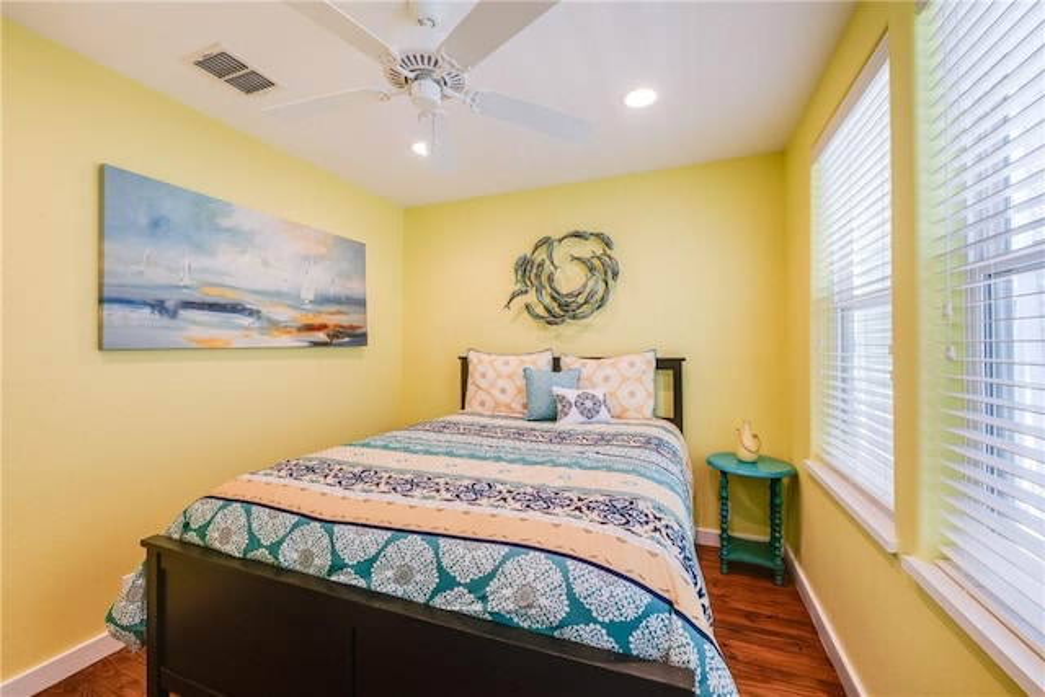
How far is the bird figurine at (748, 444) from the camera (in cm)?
249.4
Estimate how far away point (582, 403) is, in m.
2.580
